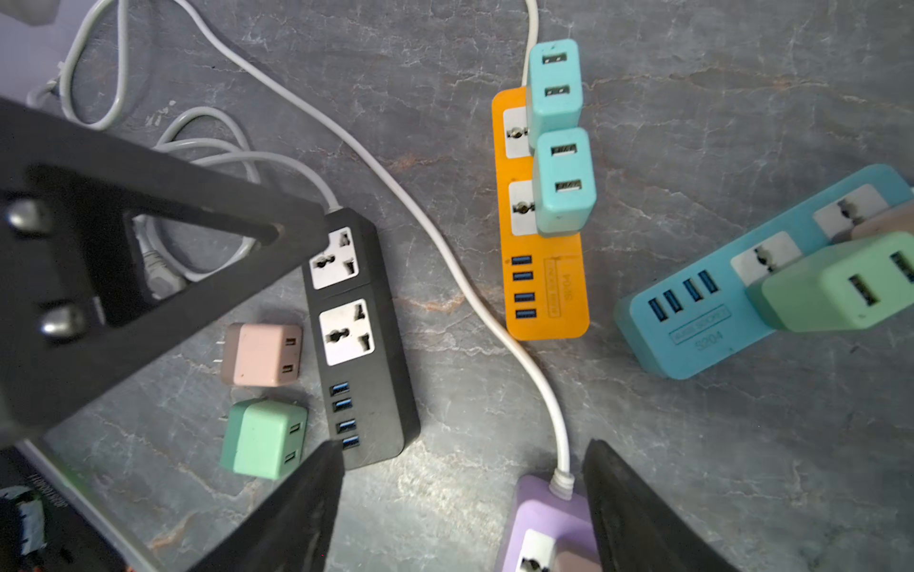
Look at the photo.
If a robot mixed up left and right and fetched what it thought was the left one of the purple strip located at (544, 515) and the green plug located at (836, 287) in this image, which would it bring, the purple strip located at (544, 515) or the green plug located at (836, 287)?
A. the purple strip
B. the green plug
B.
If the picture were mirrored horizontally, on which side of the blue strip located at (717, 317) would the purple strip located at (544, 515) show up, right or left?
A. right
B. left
A.
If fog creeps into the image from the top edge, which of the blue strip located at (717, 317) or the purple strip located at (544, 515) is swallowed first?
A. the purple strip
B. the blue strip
B.
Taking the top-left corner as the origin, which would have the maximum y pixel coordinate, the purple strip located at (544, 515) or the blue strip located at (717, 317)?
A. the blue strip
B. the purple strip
B.
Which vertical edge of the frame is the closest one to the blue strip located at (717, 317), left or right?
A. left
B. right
B.
